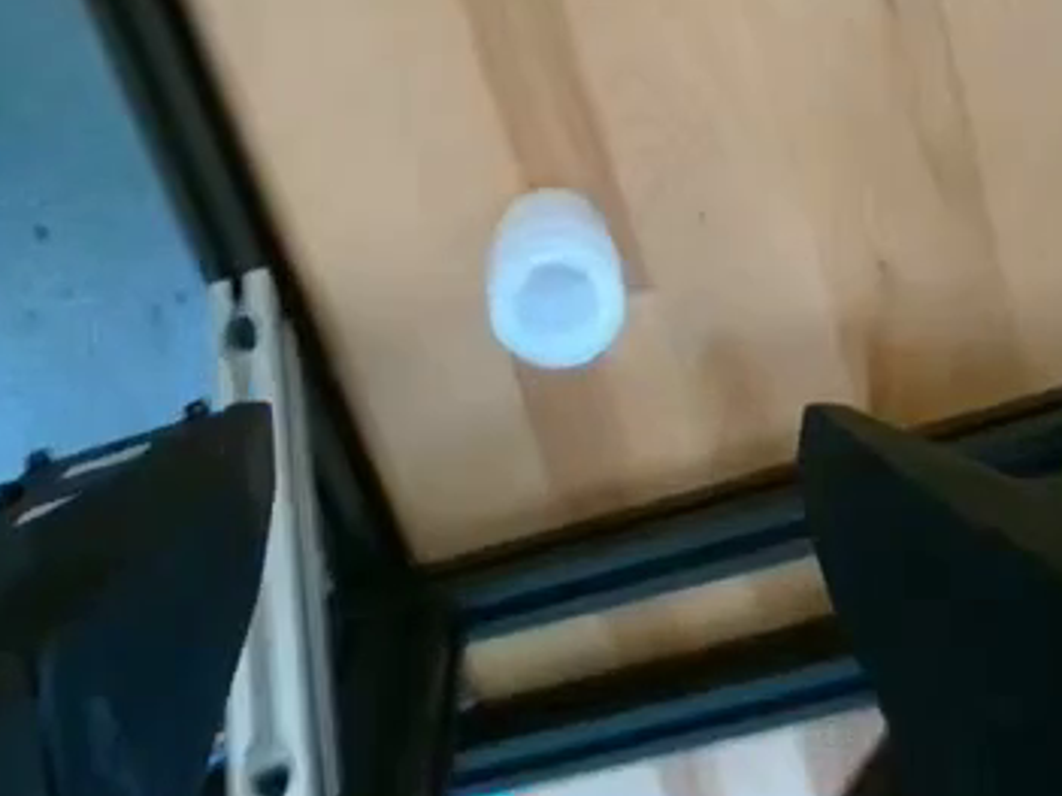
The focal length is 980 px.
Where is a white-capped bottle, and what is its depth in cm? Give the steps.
Location: (555, 286)
Endpoints: (485, 278), (624, 278)
Span in pixels = 624 - 485 = 139 px
True span: about 3.2 cm
Distance from the camera = focal length * true span / span in pixels = 980 * 3.2 / 139 = 22.6 cm
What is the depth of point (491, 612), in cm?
29.7
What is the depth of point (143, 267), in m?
1.184
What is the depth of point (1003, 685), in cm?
7.6
